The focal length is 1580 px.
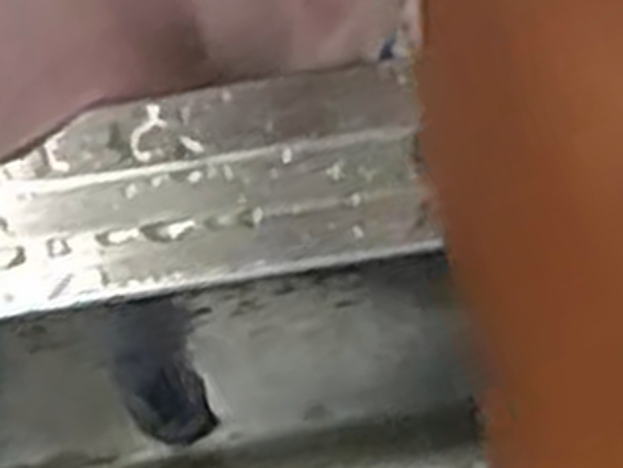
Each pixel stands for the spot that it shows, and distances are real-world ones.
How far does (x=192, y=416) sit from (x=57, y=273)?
1.259ft

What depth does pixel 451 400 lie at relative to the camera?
80.8 centimetres

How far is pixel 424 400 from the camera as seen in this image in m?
0.810

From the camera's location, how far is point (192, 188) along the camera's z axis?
0.439 m

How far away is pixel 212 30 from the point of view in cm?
47.7

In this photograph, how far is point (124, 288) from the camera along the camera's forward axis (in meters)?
0.447

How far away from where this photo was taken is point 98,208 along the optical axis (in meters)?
0.441

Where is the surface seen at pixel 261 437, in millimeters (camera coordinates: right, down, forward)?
(-25, 104, 808)

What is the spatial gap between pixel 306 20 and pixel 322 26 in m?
0.013

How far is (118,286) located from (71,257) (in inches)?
0.60

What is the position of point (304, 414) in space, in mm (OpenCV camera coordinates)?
(-3, 92, 812)

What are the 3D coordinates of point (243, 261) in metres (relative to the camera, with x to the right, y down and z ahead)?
(-0.018, 0.008, 0.440)

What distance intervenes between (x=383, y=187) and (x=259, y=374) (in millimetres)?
384

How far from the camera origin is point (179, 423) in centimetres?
81.6

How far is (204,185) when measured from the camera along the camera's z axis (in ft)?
1.441

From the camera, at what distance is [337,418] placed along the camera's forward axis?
31.86 inches
